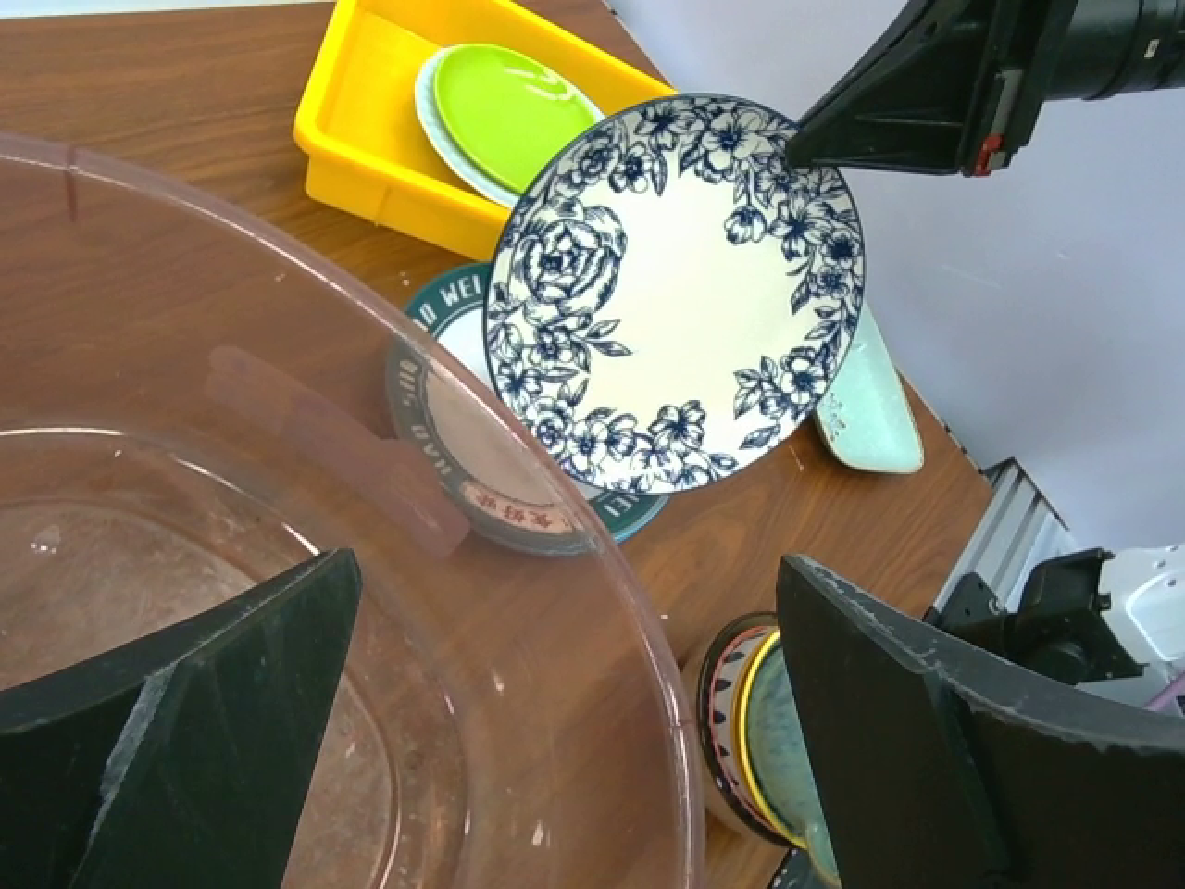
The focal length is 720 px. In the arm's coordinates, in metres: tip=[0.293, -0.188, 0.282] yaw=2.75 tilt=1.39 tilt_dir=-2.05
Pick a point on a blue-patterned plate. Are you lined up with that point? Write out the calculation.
Blue-patterned plate: pixel (676, 295)
Where the gripper would land if lowered straight down: (333, 745)
Error right in the picture ~ 0.116 m
Error up in the picture ~ 0.217 m
Picture right, in the arm's axes = (cos(yaw), sin(yaw)) = (cos(2.75), sin(2.75)) = (-0.924, 0.382)
Picture up, in the arm's axes = (-sin(yaw), cos(yaw)) = (-0.382, -0.924)
Move = error right * picture right + error up * picture up = 0.116 * (-0.924, 0.382) + 0.217 * (-0.382, -0.924) = (-0.190, -0.156) m
Target = tip + move = (0.293, -0.188) + (-0.190, -0.156) = (0.103, -0.344) m
Distance to move = sqrt((-0.190)**2 + (-0.156)**2) = 0.246 m
Lined up (within 0.02 m)? 0.246 >= 0.02, so no
